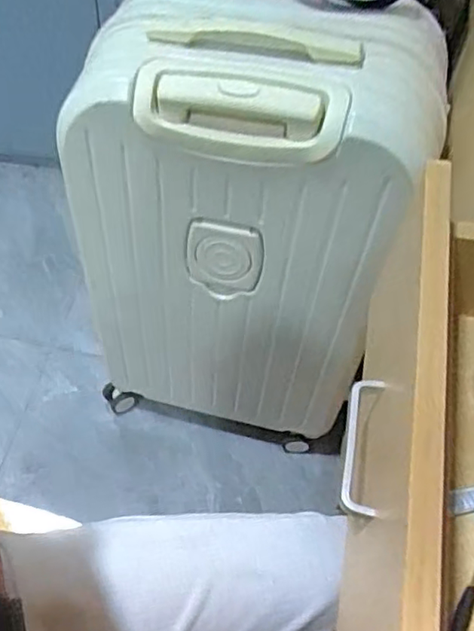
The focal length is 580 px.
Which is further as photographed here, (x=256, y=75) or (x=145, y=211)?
(x=145, y=211)

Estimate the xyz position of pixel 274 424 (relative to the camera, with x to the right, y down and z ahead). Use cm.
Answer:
(6.3, 19.1, 101.5)

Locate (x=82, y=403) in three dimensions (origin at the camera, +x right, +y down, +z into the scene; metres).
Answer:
(-0.307, 0.174, 1.115)

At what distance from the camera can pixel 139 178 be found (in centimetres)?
71.3

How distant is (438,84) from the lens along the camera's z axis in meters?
0.75

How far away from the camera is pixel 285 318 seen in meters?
0.81

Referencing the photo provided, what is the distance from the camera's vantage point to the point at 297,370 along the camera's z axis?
2.863 feet

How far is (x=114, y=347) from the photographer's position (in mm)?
1032

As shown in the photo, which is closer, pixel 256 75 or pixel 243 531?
pixel 243 531

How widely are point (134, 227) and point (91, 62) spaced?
19.7 centimetres

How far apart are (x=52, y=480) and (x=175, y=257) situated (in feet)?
1.76

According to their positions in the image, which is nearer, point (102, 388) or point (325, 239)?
point (325, 239)

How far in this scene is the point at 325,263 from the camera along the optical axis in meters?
0.74

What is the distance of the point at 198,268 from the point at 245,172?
0.16 m

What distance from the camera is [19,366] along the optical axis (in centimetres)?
116.1

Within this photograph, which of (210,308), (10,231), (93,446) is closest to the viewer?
(210,308)

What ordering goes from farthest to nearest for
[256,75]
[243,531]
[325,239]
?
[325,239], [256,75], [243,531]

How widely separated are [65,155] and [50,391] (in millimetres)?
557

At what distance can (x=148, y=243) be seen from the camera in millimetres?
815

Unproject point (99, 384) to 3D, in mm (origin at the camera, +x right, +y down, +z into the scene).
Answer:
(-275, 136, 1127)

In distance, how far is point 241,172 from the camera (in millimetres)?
672

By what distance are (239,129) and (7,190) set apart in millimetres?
1072

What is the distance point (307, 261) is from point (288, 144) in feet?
0.50
